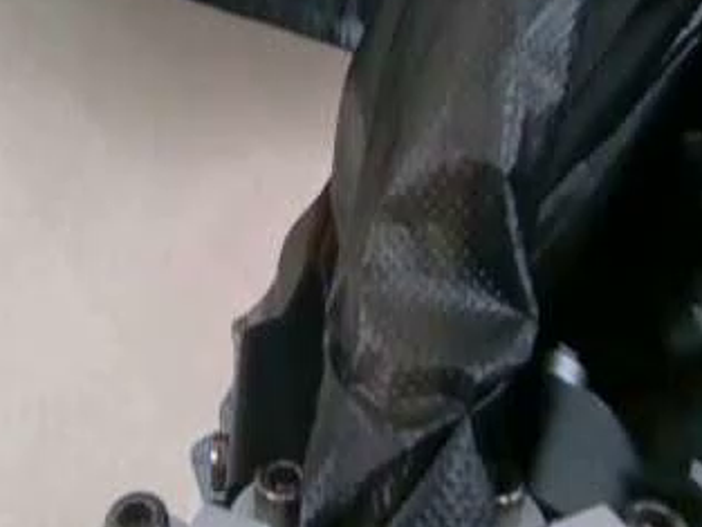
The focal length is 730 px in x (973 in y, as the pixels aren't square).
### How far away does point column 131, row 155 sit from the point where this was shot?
Around 40.3 cm

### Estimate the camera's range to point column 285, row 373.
Around 11.8 cm

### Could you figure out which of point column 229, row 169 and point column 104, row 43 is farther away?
Point column 229, row 169

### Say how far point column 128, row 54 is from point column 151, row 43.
Around 1.3 cm

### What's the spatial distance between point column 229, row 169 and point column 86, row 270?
Around 9.7 cm

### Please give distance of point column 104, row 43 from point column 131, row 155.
Around 5.1 cm

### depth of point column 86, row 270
Around 42.2 cm

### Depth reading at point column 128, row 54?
Around 38.0 cm

